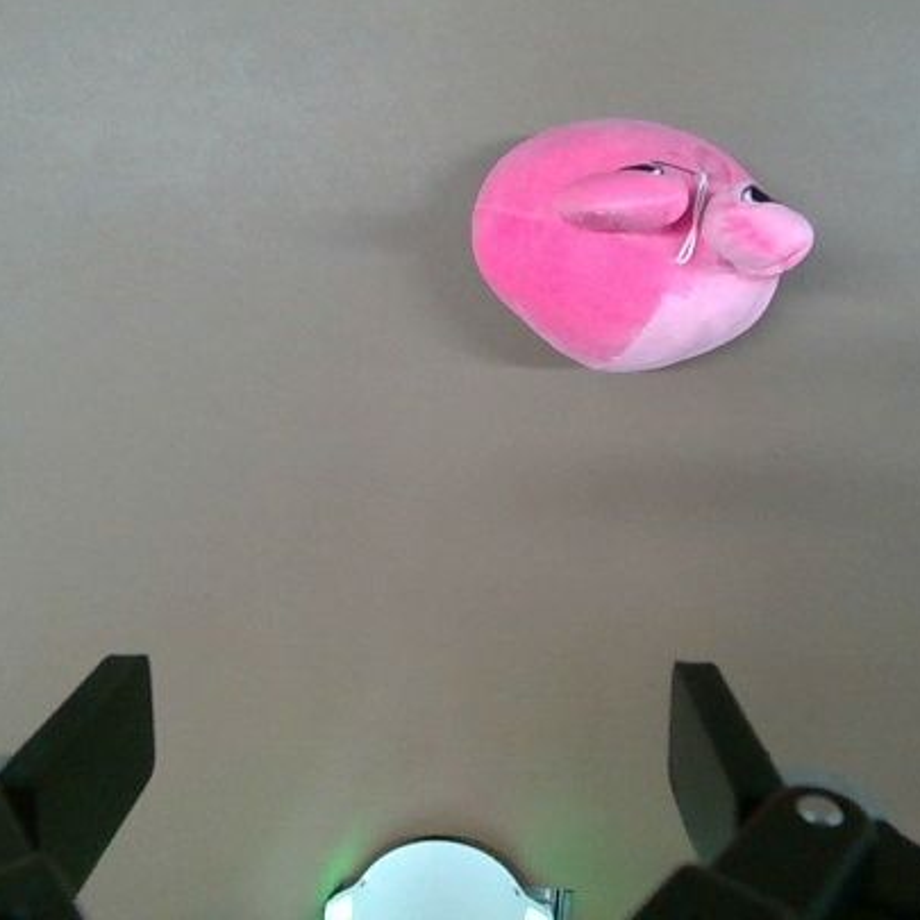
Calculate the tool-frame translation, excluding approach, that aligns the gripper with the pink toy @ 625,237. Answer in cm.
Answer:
right by 9 cm / up by 11 cm
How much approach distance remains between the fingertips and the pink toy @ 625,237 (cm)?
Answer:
30 cm
